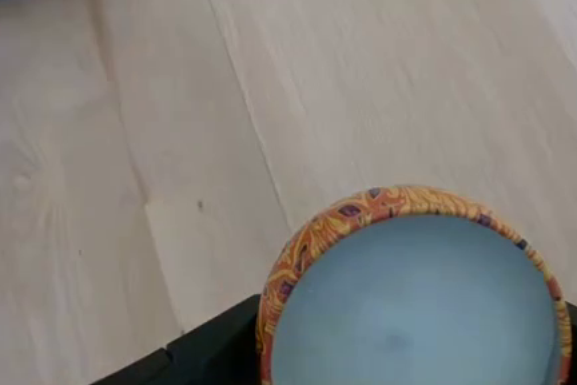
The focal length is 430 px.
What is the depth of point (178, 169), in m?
0.301
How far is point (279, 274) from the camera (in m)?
0.081
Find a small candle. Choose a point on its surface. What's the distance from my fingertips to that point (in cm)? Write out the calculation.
Where the fingertips would meet: pixel (395, 310), depth ~ 10.9 cm
Small candle: pixel (412, 346), depth ~ 8.4 cm
Ahead = object depth - fingertip depth = 8.4 - 10.9 = -2.5 cm
Right of the fingertips ~ 0.1 cm
Down from the fingertips ~ 0.3 cm
Straight-line distance = sqrt(ahead**2 + right**2 + down**2) = sqrt((-2.5)**2 + 0.1**2 + 0.3**2) = 2.5 cm
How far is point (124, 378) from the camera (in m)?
0.063
